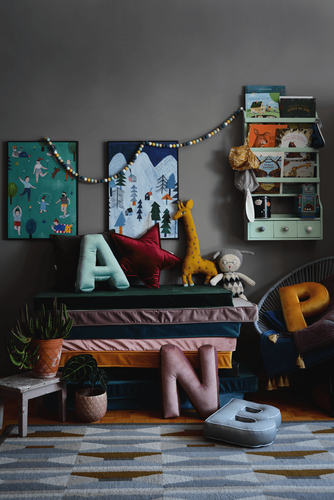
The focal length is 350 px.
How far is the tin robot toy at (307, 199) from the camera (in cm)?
260.7
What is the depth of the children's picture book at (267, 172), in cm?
265.0
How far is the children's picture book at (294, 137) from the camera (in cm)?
267.2
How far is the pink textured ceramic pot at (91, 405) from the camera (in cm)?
194.7
